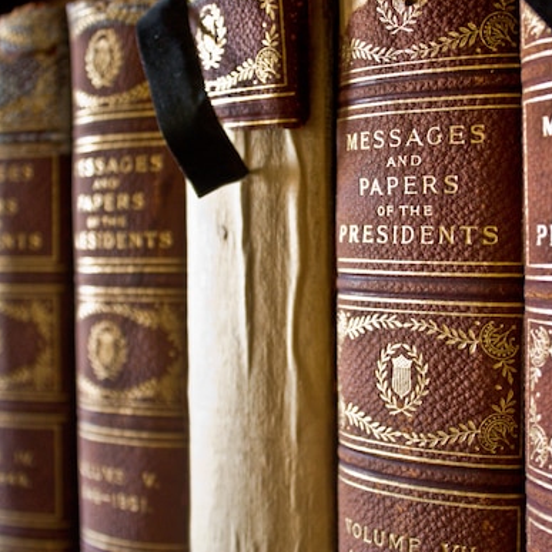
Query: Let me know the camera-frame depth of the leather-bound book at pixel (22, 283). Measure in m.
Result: 0.47 metres.
